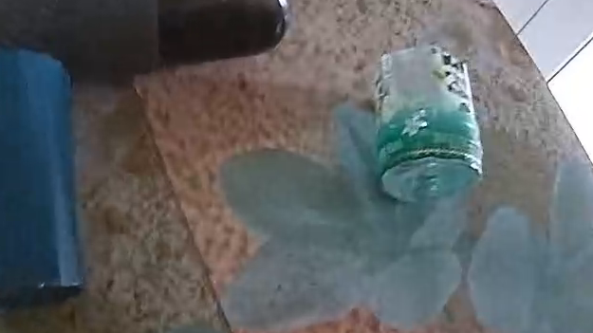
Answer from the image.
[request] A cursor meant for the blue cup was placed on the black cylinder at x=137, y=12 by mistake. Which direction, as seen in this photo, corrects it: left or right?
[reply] left
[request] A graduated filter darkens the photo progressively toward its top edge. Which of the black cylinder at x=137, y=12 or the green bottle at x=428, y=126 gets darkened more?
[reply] the black cylinder
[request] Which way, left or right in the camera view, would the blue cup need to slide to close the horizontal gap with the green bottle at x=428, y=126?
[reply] right
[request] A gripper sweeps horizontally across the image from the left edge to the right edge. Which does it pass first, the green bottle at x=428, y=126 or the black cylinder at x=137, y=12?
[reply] the black cylinder
